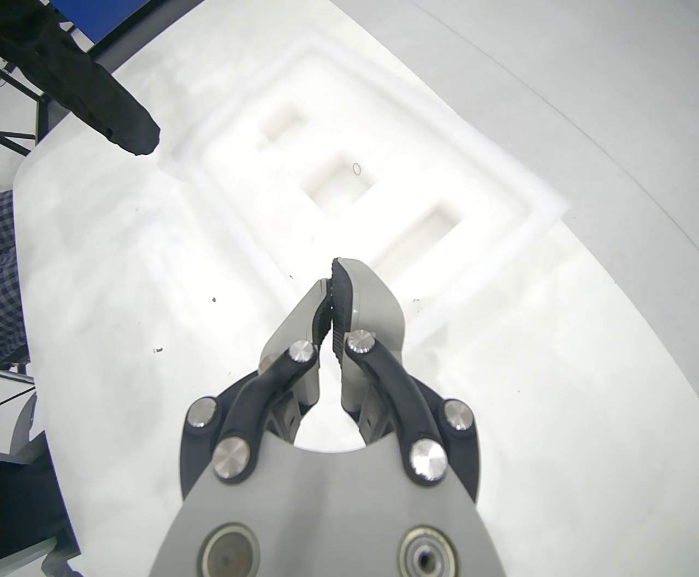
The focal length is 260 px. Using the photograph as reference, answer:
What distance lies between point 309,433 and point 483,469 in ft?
0.458

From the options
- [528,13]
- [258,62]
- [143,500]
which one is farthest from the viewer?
[528,13]

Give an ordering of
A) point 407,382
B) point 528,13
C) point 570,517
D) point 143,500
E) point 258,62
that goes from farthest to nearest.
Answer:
1. point 528,13
2. point 258,62
3. point 143,500
4. point 570,517
5. point 407,382

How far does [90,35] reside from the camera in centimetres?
80.6

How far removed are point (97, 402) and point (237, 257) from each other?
0.231 metres

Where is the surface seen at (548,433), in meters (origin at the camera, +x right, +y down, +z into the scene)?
(0.157, 0.116, 0.177)

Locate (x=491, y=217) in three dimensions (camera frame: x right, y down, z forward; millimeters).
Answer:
(114, -44, 188)

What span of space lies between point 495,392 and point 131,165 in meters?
0.493

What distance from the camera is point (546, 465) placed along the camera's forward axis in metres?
0.173

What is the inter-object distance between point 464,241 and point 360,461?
0.176 m

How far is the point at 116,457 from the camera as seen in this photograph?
0.257 m

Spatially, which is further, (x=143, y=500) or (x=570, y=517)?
(x=143, y=500)

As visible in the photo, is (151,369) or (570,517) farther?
(151,369)

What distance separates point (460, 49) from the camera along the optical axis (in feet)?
3.194

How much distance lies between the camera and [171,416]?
9.92 inches

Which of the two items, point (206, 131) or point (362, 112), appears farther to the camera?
point (206, 131)

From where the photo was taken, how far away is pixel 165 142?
1.100 feet

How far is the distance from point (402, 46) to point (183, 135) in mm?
1165

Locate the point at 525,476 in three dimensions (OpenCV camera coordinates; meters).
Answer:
(0.139, 0.148, 0.176)

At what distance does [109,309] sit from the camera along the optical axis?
11.75 inches

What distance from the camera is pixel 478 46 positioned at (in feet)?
3.139

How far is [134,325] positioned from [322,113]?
0.991 ft

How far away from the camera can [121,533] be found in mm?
238
